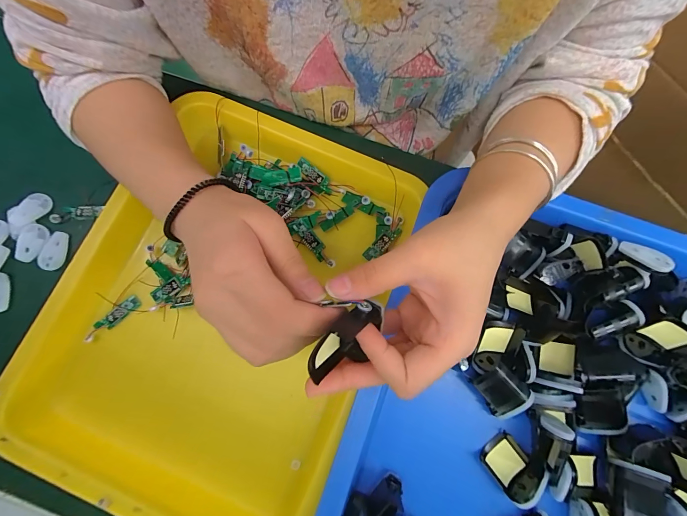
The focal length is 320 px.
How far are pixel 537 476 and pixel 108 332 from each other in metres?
0.375

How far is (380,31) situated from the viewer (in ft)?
0.726

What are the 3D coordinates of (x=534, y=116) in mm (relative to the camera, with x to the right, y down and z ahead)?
(148, -109, 245)

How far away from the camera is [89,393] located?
0.853 feet

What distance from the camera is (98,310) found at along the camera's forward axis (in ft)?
0.928

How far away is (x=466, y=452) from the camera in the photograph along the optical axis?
10.43 inches

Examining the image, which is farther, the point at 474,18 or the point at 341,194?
the point at 341,194

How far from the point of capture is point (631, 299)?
0.834 ft

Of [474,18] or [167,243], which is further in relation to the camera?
[167,243]

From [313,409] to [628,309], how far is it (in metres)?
0.267

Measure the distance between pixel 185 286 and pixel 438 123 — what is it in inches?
11.01

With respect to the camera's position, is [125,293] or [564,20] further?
[125,293]

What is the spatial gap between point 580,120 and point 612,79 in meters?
0.036

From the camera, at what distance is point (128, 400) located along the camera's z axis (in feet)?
0.852

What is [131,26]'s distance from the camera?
21.3 cm

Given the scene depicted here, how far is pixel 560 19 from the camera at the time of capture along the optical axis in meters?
0.209

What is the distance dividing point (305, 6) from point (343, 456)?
31.0 centimetres

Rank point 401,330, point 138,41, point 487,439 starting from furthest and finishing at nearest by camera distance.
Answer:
point 487,439 > point 138,41 > point 401,330

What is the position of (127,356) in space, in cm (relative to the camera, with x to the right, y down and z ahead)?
(-18.6, 8.4, 27.3)

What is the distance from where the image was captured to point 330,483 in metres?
0.228

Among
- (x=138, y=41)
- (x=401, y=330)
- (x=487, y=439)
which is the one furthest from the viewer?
(x=487, y=439)

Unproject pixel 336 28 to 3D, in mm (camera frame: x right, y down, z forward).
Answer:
(-5, -159, 220)

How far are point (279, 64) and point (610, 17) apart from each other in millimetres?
224
